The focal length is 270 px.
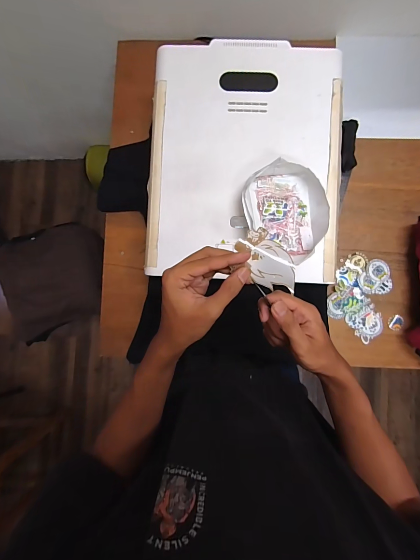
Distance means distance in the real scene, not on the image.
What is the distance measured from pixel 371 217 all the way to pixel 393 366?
40.1cm

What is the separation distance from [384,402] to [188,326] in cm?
160.8

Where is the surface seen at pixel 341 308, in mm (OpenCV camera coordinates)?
(344, 75, 713)

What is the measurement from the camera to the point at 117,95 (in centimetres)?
77.7

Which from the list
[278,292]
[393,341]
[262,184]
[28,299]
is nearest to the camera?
[278,292]

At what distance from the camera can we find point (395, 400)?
4.785 ft

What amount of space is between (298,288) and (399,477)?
0.375 metres

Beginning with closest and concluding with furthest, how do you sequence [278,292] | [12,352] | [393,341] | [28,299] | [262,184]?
1. [278,292]
2. [262,184]
3. [393,341]
4. [28,299]
5. [12,352]

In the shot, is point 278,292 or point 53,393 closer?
point 278,292

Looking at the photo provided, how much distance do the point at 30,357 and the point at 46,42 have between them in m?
1.767

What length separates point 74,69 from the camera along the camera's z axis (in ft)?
5.471

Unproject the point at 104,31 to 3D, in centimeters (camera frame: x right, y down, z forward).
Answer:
(-63.4, -149.3, 163.8)

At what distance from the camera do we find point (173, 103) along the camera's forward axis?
0.586 meters

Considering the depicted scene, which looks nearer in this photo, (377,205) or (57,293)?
(377,205)

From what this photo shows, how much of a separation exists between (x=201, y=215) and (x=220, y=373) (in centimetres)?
31.9

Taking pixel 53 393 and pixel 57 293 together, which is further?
pixel 53 393

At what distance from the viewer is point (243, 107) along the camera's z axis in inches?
22.89

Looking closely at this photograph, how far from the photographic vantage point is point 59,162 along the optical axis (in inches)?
62.82

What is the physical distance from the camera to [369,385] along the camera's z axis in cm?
143.9

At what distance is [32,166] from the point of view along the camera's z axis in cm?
161.8

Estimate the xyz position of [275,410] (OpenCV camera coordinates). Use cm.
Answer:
(9.4, 18.7, 39.2)

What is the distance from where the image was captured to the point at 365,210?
0.720m

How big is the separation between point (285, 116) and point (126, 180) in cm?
45.9
